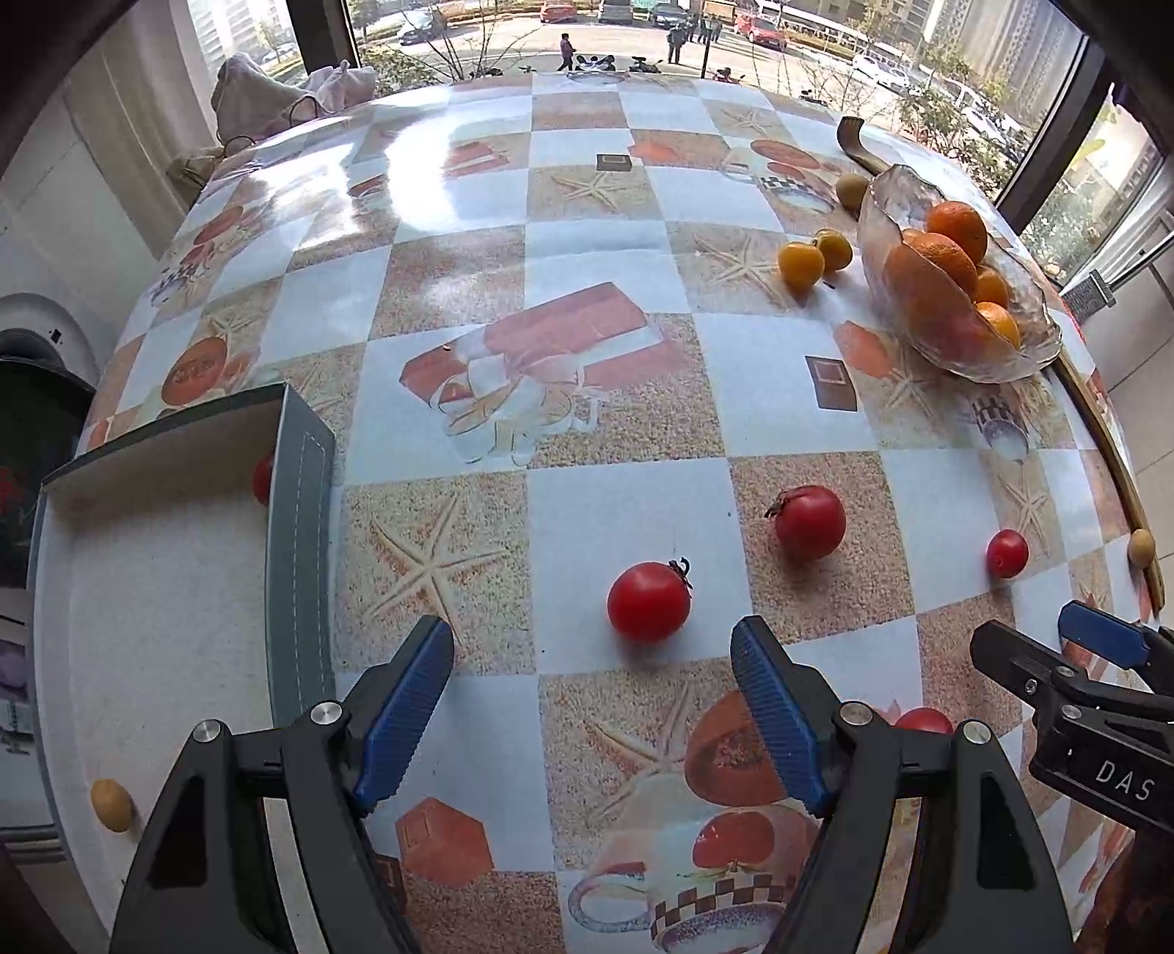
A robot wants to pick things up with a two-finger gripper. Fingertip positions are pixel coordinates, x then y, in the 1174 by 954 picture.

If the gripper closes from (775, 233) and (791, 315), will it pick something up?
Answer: Yes

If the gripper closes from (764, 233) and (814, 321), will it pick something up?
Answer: Yes

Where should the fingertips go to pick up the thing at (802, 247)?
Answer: [[773, 235], [807, 318]]

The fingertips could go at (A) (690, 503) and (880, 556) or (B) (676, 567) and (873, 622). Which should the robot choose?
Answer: A

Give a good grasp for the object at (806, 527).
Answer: [[759, 575], [831, 487]]

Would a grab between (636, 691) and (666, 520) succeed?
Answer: Yes

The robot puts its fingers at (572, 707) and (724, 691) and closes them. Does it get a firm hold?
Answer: No

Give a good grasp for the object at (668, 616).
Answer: [[568, 607], [718, 600]]

